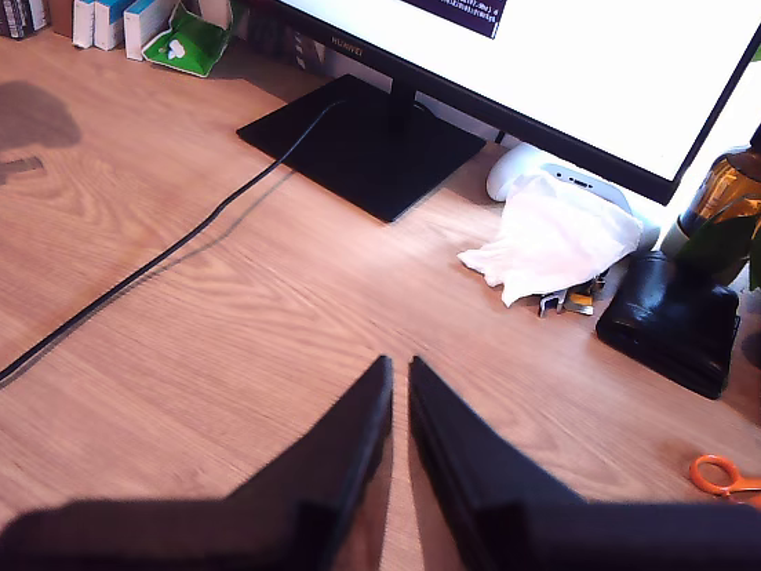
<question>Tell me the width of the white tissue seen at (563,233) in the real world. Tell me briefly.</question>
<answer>Maybe 8.9cm.</answer>
